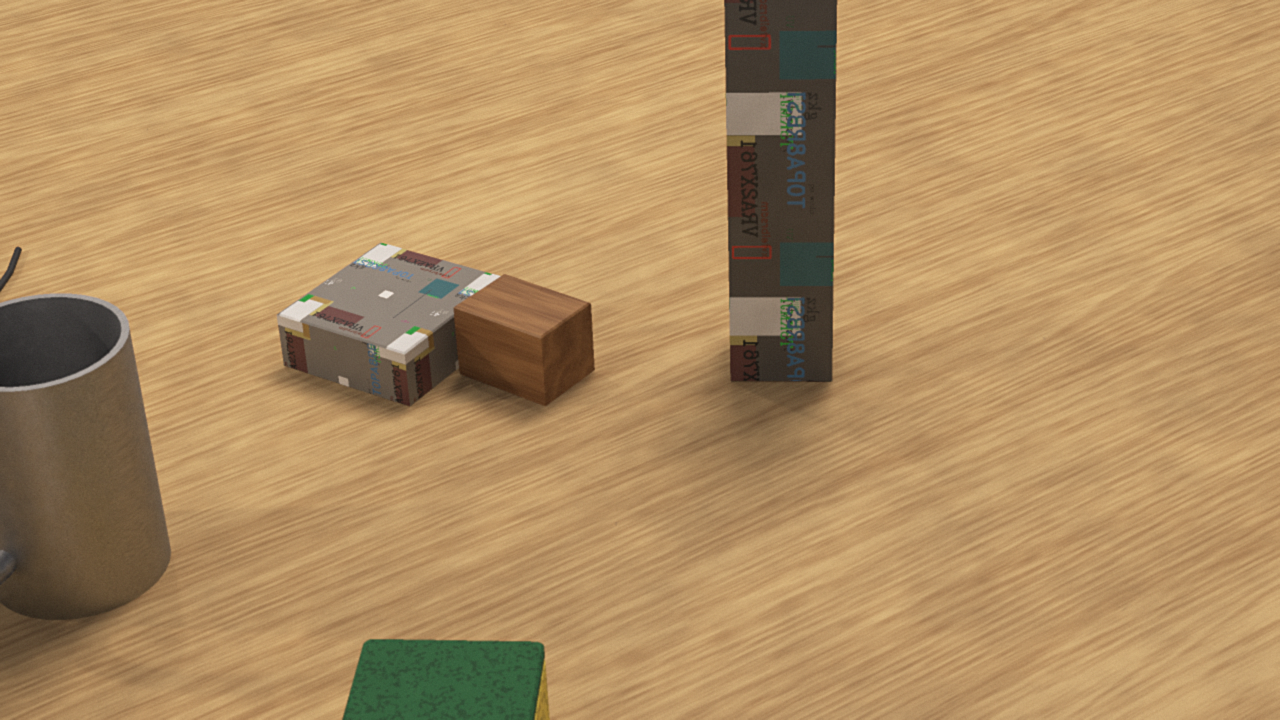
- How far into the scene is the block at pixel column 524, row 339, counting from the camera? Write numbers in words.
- thirty-eight inches
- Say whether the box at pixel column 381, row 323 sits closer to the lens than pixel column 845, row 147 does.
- yes
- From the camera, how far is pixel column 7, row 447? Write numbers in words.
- thirty-two inches
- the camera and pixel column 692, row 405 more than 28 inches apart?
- yes
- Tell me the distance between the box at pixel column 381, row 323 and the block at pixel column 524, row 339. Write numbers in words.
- three inches
